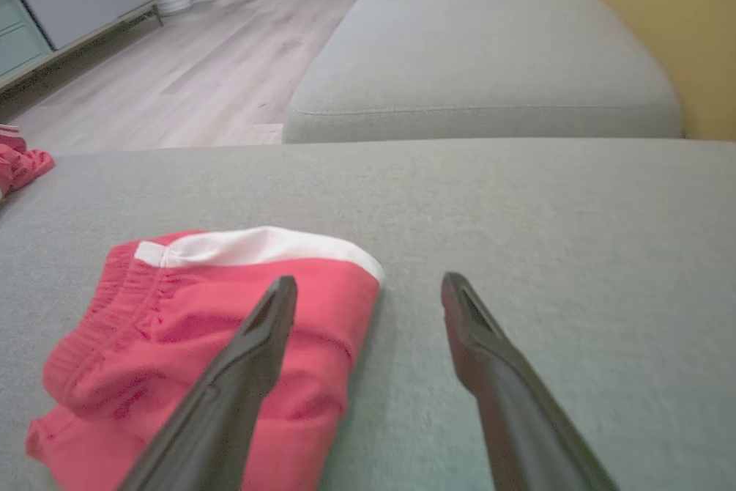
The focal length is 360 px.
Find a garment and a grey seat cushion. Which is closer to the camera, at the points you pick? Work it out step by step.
Garment: at (185, 281), depth ≈ 18.8 cm
Grey seat cushion: at (478, 50), depth ≈ 51.5 cm
Compare the depths: 18.8 < 51.5
Closer: garment
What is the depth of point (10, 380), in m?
0.215
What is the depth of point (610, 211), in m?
0.248
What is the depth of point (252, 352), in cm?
8.0
